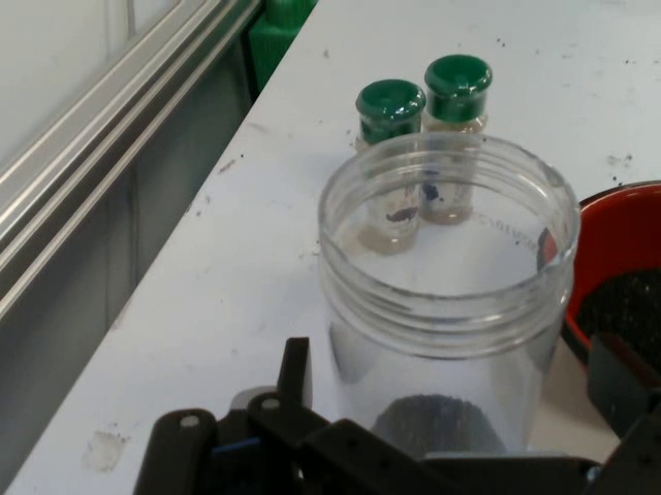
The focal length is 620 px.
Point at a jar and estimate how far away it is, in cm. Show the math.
Location: (444, 327)
Opposite edges: (325, 295), (568, 295)
Apparent size = 568 - 325 = 243 px
Actual size ≈ 5.7 cm
Distance from the camera = focal length × actual size / apparent size = 620 × 5.7 / 243 = 14.5 cm
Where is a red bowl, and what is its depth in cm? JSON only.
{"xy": [621, 232], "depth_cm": 33.4}
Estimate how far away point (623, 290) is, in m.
0.33
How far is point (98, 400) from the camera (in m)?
0.33
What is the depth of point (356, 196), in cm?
16.6
